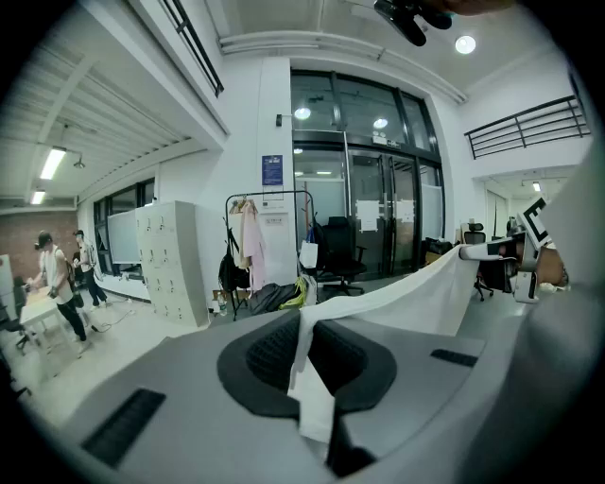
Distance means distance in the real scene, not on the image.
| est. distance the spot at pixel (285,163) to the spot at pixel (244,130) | 0.86 m. |
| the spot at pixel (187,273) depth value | 1.66 m. |
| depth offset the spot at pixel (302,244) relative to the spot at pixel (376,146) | -0.57 m. |
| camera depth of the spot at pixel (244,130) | 1.77 m. |
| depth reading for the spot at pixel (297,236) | 2.28 m. |
